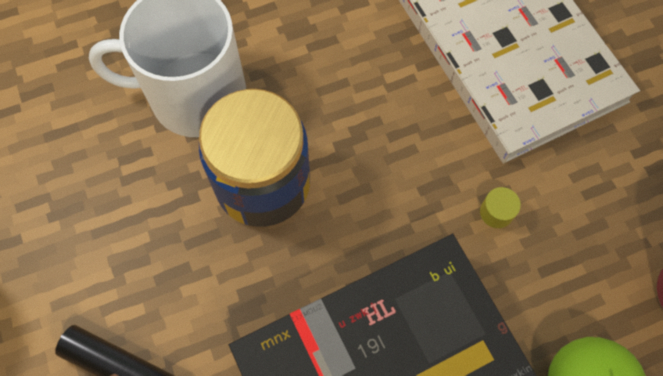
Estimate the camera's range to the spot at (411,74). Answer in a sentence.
The spot at (411,74) sits about 64.7 cm away.

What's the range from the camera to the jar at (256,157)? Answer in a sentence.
The jar at (256,157) sits about 50.5 cm away.

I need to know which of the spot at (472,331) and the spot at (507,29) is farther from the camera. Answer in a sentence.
The spot at (507,29) lies farther out.

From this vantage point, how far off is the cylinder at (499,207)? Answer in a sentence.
The camera is 57.5 cm from the cylinder at (499,207).

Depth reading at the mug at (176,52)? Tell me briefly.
Roughly 63.9 cm.

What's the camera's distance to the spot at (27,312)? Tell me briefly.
56.5 cm from the camera.

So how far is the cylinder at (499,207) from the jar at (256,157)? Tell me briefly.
21.3 cm

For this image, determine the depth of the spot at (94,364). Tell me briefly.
52.6 cm or so.

